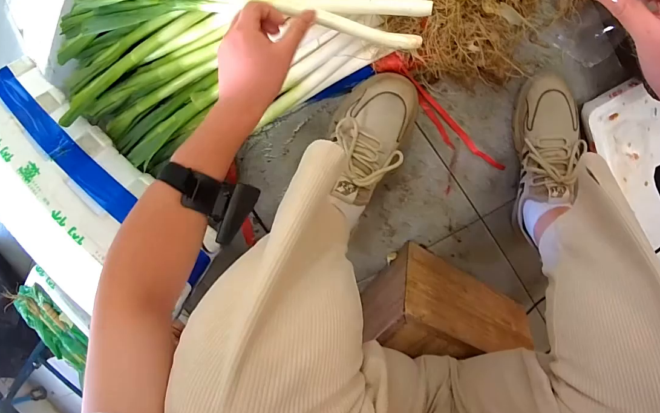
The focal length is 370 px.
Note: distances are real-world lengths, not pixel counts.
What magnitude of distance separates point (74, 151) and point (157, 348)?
1.460 ft

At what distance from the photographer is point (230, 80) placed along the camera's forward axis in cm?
36.1

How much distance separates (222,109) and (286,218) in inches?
5.53

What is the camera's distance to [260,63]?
1.157 feet

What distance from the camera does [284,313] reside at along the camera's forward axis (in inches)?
10.26

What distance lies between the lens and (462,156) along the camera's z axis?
560 millimetres

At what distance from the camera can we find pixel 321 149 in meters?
0.370

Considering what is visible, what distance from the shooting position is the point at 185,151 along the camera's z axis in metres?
0.353

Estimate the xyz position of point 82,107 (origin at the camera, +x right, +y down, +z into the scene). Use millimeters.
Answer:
(-407, -152, 495)

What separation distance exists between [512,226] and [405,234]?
0.635 ft

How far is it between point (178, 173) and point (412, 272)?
0.392 metres

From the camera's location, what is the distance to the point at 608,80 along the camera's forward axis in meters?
0.442

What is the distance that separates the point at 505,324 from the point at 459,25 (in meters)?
0.503

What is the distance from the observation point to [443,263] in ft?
2.129

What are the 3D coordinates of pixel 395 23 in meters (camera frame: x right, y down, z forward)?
(0.083, -0.240, 0.444)

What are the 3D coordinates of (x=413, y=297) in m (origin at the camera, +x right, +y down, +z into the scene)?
(0.122, 0.136, 0.534)

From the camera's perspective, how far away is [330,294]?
12.34 inches
